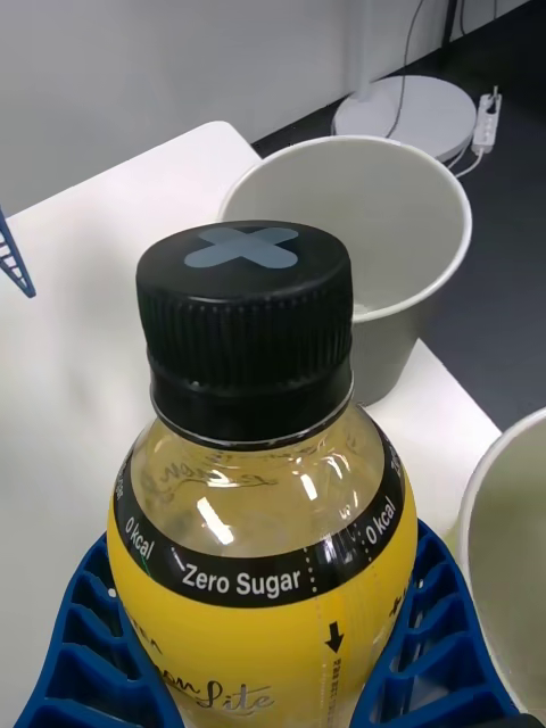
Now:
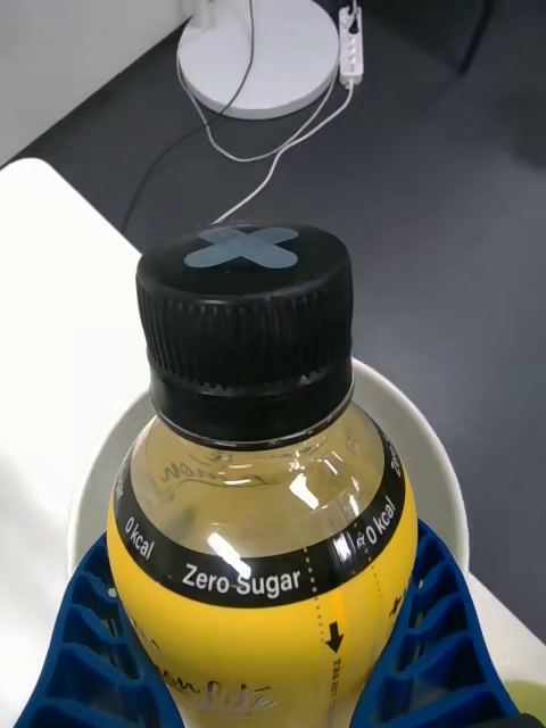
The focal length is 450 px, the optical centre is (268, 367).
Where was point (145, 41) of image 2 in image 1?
[310, 105]
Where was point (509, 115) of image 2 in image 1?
out of view
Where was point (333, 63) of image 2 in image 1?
[468, 134]
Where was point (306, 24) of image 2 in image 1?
[449, 103]
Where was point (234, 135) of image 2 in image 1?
hidden
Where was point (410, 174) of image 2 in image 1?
[523, 230]
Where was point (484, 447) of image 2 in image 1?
out of view
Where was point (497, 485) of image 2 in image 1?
out of view
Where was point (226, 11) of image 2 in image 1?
[382, 90]
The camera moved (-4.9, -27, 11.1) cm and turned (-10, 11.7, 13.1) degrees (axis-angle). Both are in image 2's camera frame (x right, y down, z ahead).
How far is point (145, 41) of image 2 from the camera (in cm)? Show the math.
Same point in image 1: (310, 105)
Lens distortion: too large to triangulate
Depth ≈ 156.8 cm
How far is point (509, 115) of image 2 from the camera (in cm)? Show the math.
Same point in image 1: out of view, so can't triangulate
Depth ≈ 146.3 cm
